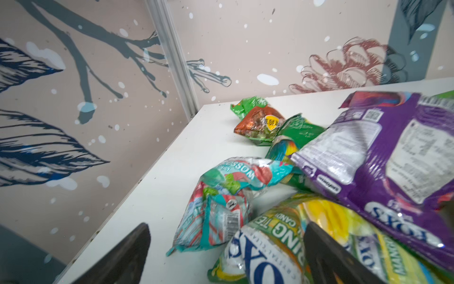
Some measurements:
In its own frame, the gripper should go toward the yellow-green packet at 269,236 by 3cm right and 2cm down.
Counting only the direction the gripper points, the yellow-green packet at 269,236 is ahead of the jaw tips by 1cm.
